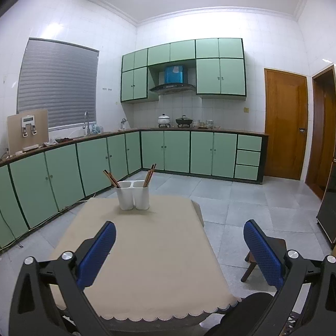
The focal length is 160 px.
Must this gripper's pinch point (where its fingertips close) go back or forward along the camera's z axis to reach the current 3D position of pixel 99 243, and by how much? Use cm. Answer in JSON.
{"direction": "back", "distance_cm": 3.7}

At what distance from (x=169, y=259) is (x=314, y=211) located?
200.5cm

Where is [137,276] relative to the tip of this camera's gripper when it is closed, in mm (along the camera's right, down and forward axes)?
(-101, 259, 237)

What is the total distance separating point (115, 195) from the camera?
199.6cm

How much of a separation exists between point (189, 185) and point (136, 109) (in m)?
2.138

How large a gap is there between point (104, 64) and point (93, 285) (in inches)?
125.82

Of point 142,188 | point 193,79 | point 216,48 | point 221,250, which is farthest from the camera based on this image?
point 193,79

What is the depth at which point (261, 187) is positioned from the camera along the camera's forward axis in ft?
6.763

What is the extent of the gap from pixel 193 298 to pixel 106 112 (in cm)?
297.7

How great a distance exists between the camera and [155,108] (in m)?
3.149

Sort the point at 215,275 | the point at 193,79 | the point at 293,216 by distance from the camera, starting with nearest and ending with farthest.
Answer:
the point at 215,275 < the point at 293,216 < the point at 193,79

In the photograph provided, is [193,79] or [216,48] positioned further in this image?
[193,79]

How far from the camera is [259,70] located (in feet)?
6.916

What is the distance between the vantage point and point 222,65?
2004 millimetres

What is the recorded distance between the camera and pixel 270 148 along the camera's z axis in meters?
2.430

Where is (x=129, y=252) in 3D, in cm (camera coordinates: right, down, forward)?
(-13.1, 27.5, 45.7)

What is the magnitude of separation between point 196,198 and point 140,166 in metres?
1.432

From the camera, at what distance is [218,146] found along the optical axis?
7.620ft

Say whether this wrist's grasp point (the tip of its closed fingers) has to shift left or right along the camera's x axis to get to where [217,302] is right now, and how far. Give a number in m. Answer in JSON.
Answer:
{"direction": "right", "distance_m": 0.104}

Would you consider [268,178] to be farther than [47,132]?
Yes

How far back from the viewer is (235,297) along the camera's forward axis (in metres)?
0.276

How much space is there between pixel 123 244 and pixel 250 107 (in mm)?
2835

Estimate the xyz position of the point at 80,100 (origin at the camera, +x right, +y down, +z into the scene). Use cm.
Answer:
(-140.9, -107.6, 208.0)

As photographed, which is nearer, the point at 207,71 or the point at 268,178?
the point at 207,71

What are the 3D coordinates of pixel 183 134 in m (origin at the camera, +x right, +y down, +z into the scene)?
(0.239, -0.544, 2.513)

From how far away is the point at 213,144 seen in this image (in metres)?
2.352

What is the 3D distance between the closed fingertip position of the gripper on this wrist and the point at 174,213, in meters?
0.592
